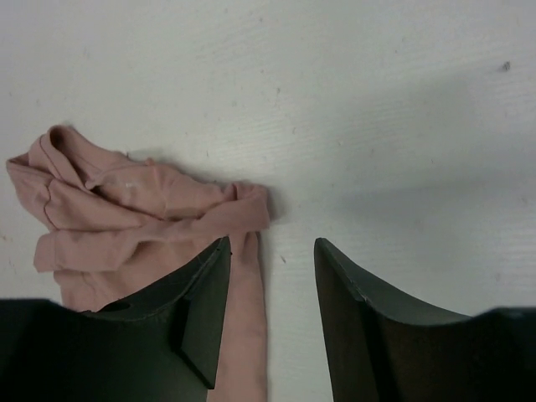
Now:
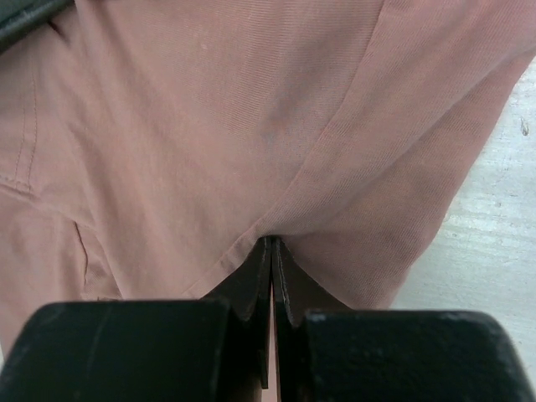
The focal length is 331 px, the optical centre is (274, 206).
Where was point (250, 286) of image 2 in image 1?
on the gripper
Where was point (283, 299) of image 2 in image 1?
on the gripper
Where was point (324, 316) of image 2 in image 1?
on the gripper
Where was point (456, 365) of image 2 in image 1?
on the gripper
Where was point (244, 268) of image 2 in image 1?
on the gripper
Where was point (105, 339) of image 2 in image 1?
on the gripper
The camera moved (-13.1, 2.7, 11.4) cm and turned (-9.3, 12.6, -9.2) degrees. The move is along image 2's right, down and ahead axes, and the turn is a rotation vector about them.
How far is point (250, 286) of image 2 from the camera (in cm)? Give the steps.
In image 1: it moves with the camera, so can't triangulate
Depth ≈ 8.9 cm
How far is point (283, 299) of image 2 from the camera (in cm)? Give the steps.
In image 1: it moves with the camera, so can't triangulate
Depth ≈ 8.0 cm
